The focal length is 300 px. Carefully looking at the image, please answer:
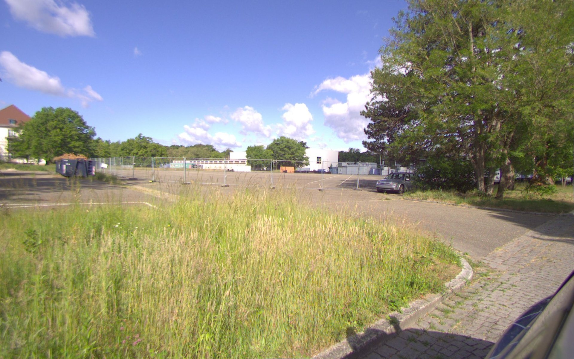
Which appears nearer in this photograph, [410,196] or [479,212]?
[479,212]

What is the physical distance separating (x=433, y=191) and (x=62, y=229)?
1662cm

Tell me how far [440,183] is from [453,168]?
174 centimetres

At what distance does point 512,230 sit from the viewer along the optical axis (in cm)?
817

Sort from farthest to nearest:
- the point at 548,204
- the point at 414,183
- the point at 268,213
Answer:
the point at 414,183 > the point at 548,204 > the point at 268,213

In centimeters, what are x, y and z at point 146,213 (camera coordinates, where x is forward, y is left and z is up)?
(542, 250, -66)

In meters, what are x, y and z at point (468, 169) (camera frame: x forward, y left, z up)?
(16.73, -10.46, 0.37)

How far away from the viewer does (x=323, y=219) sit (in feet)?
22.1

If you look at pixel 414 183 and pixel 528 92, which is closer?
pixel 528 92

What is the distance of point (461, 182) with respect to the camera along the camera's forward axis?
17.5m

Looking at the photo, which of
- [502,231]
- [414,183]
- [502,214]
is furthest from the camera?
[414,183]

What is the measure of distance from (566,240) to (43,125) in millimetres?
78426

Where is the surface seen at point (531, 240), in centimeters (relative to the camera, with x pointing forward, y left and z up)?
(716, -598, -149)

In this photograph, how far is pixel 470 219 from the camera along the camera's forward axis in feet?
31.2

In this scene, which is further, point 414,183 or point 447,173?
point 414,183

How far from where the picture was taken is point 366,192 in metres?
19.5

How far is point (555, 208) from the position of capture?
1257 centimetres

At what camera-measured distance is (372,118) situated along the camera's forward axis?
79.3 feet

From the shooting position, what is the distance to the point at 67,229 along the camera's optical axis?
399cm

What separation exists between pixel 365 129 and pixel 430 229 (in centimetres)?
2036

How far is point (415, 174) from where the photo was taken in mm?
19087

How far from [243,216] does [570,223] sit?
11484mm

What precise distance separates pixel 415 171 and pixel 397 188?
157cm
